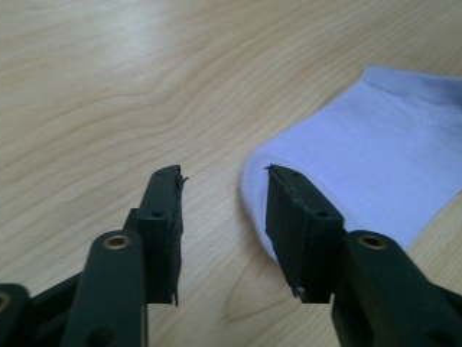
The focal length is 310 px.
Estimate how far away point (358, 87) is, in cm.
20.2
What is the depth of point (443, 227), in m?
0.156
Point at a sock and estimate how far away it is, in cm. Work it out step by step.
Pixel: (393, 148)
Edge pixels: (332, 101), (423, 227)
Size in pixels = sqrt((423 - 332)**2 + (227 - 101)**2) = 155 px
Actual size ~ 8.6 cm
Distance = focal length * actual size / size in pixels = 310 * 8.6 / 155 = 17.2 cm
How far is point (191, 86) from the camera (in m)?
0.190
